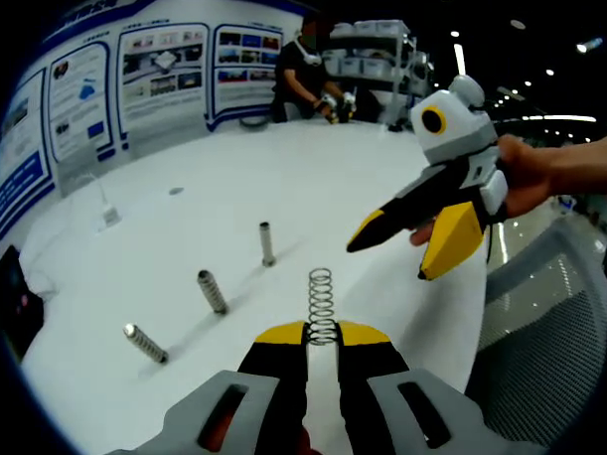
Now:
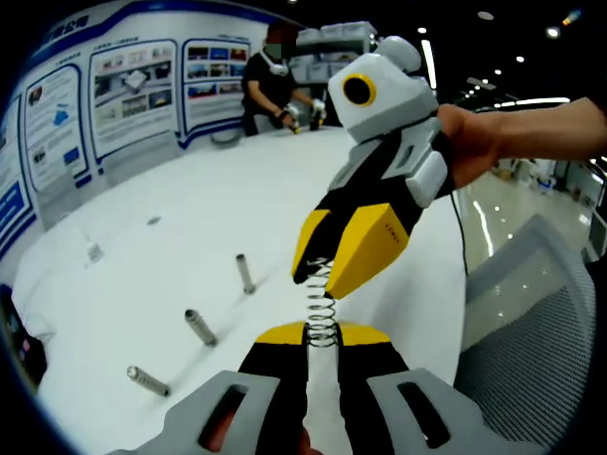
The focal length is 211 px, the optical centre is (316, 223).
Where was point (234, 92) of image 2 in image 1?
[265, 80]
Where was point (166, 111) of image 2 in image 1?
[195, 93]
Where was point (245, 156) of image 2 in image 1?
[276, 141]
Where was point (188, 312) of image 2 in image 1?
[201, 273]
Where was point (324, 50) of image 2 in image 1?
[357, 45]
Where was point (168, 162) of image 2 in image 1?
[194, 140]
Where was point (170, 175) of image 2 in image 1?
[196, 152]
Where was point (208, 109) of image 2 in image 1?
[237, 94]
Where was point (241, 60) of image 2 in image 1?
[274, 48]
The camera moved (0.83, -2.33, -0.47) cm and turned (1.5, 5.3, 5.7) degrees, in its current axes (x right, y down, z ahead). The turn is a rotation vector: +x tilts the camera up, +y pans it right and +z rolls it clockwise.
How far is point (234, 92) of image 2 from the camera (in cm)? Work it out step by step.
In image 1: (265, 80)
Lens distortion: too large to triangulate
Depth ≈ 206.7 cm
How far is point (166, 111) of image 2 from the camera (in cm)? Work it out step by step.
In image 1: (195, 93)
Lens distortion: too large to triangulate
Depth ≈ 146.1 cm
